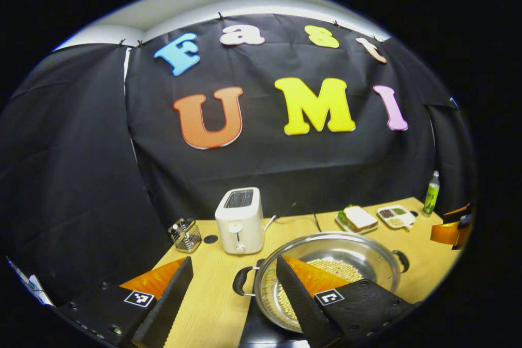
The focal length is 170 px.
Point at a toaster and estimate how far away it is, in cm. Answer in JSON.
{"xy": [239, 216], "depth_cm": 40.9}
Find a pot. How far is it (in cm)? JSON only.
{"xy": [343, 246], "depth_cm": 31.4}
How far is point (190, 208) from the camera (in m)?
0.758
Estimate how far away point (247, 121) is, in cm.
60.0
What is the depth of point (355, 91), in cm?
46.3
